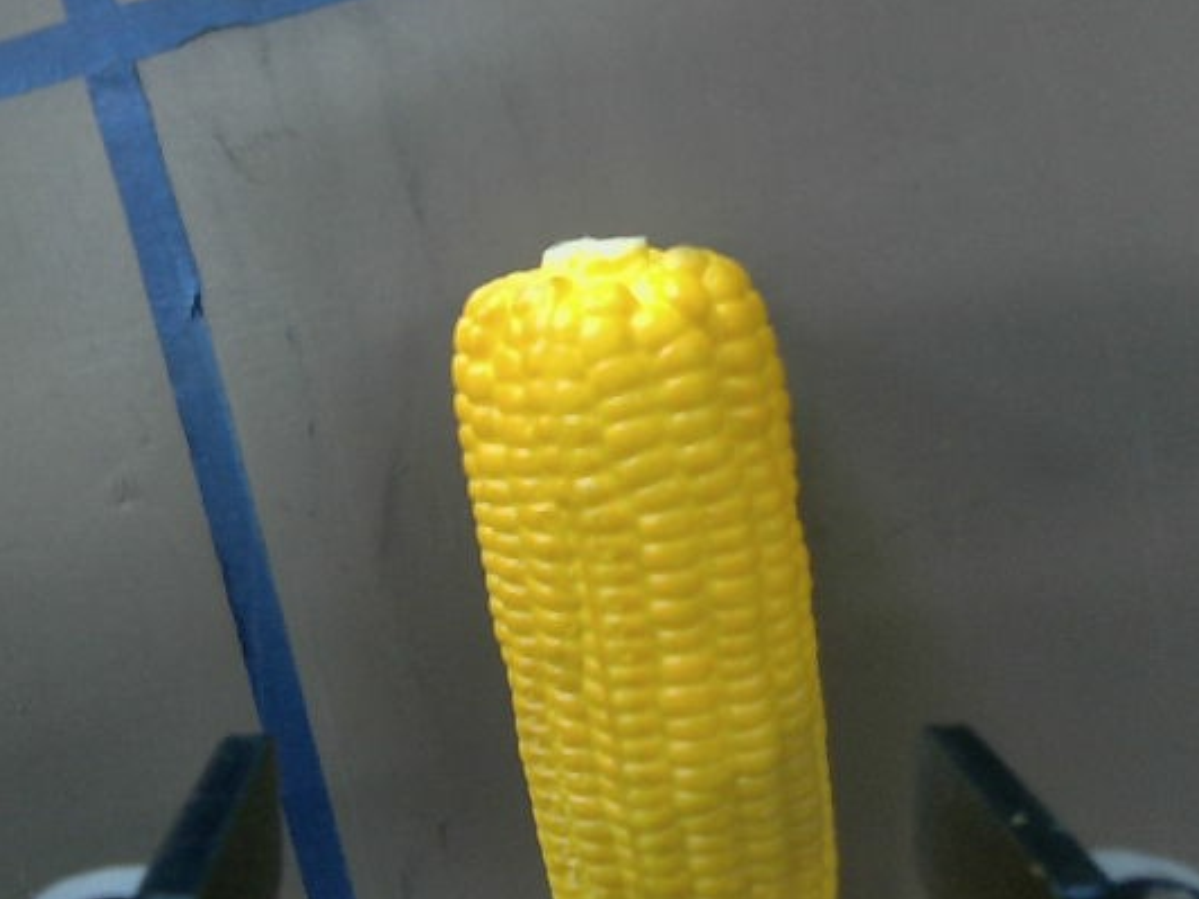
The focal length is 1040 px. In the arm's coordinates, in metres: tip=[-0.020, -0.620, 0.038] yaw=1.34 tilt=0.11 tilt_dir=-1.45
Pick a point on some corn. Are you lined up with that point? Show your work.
Corn: at (623, 408)
Spot straight below the gripper: (587, 754)
Error right in the image ~ 0.005 m
Error up in the image ~ 0.056 m
Image right, in the arm's axes = (cos(yaw), sin(yaw)) = (cos(1.34), sin(1.34)) = (0.229, 0.973)
Image up, in the arm's axes = (-sin(yaw), cos(yaw)) = (-0.973, 0.229)
Move = error right * image right + error up * image up = 0.005 * (0.229, 0.973) + 0.056 * (-0.973, 0.229) = (-0.053, 0.018) m
Target = tip + move = (-0.020, -0.620) + (-0.053, 0.018) = (-0.073, -0.602) m
Length of the move = sqrt((-0.053)**2 + 0.018**2) = 0.056 m
Lined up (within 0.02 m)? 0.056 >= 0.02, so no
